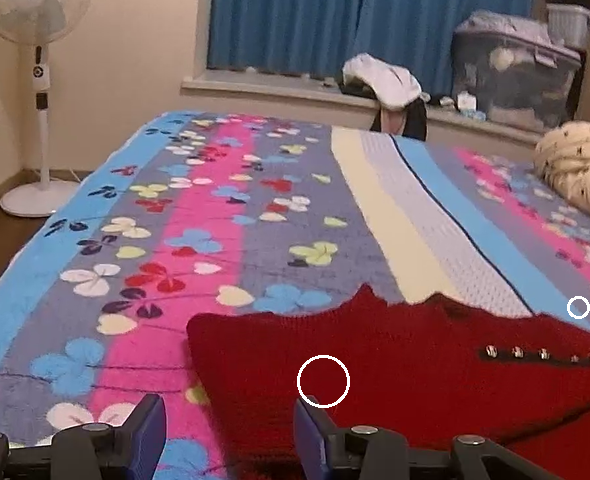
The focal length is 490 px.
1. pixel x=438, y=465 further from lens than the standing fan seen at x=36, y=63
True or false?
false
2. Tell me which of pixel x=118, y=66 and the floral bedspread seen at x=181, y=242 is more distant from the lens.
pixel x=118, y=66
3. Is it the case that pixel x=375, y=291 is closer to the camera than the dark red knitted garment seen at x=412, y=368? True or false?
false
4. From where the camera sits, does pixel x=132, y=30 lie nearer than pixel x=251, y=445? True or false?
false
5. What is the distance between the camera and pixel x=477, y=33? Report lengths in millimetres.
2260
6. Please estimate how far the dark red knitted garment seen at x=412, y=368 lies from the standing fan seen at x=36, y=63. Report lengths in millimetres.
1831
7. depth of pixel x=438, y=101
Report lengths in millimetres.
2323
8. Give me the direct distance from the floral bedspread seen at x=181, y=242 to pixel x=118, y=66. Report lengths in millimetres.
1549
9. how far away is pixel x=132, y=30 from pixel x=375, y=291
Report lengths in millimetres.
1724
